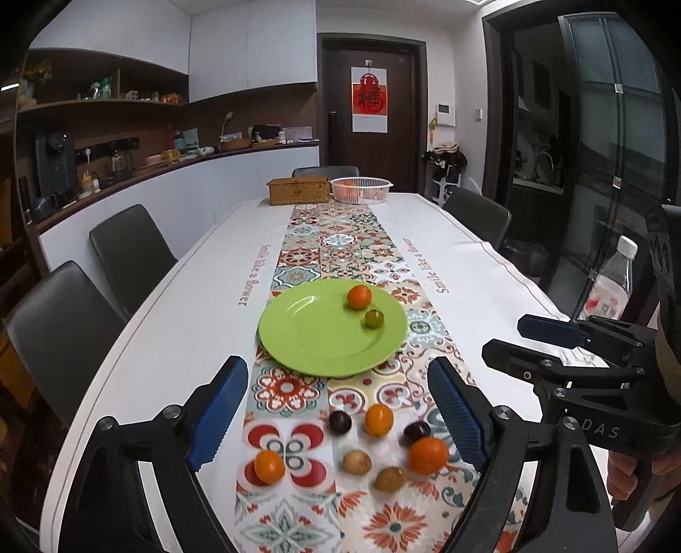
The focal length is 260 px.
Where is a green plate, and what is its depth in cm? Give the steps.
Pixel: (310, 329)
Endpoints: (258, 328), (406, 328)
Apparent span = 406 - 258 = 148 px
True span: about 21.4 cm
Depth = focal length * true span / apparent span = 260 * 21.4 / 148 = 37.6 cm
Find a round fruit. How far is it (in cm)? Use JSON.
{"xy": [429, 454], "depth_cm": 19.3}
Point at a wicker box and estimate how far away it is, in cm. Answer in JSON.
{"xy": [299, 189], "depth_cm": 101.6}
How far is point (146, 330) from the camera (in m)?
0.390
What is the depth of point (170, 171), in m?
1.206
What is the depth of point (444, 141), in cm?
199.1
